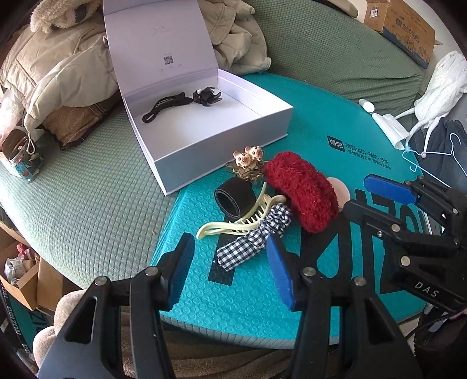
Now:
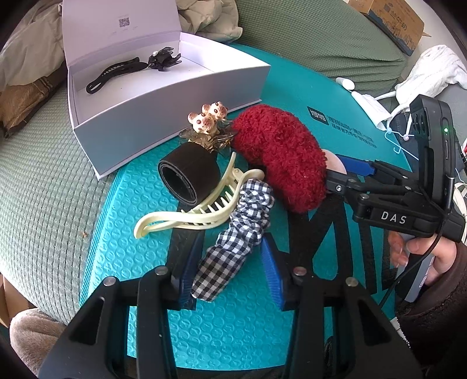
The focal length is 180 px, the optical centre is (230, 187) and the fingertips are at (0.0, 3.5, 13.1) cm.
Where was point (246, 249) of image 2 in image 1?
[262, 245]
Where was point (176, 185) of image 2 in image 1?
[226, 204]
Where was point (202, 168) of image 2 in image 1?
[244, 194]
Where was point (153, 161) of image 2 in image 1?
[207, 184]
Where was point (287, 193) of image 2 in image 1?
[301, 215]
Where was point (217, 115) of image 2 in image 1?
[254, 156]
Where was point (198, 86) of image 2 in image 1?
[240, 131]
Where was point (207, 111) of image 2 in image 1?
[248, 152]
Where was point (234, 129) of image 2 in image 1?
[267, 168]
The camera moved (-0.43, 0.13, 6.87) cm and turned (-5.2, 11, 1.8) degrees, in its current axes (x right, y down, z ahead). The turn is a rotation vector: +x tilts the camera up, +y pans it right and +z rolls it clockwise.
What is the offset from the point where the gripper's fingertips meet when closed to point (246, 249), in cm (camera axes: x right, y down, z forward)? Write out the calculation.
Same point in image 1: (262, 245)
Lens distortion: small
With the camera's turn undone = (262, 245) rotated by (5.2, -11, -1.8) degrees = (228, 226)
Disparity in y = 226 - 249 = -23 px
Pixels from centre = 226 - 187 = 39 px
Depth = (focal length × move down - pixels from centre × move ahead) / disparity = (180 × 0.13 - 39 × 6.87) / (-23) = (23.4 - 267.93) / (-23) = -244.53 / (-23) = 10.6 cm
Right of the camera ≈ 1.0 cm
Down from the camera ≈ 3.9 cm
From the fingertips = (right, down, depth) - fingertips = (1.0, 3.9, 10.6) - (0.0, 3.5, 13.1) = (1.0, 0.4, -2.5) cm
Between the fingers? yes
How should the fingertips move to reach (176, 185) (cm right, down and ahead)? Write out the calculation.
Same point in image 1: (226, 204)
Lens distortion: too large to triangulate
Depth ≈ 12.2 cm
Right of the camera ≈ -3.8 cm
Down from the camera ≈ -0.2 cm
From the fingertips = (right, down, depth) - fingertips = (-3.8, -0.2, 12.2) - (0.0, 3.5, 13.1) = (-3.8, -3.7, -0.9) cm
Between the fingers? no
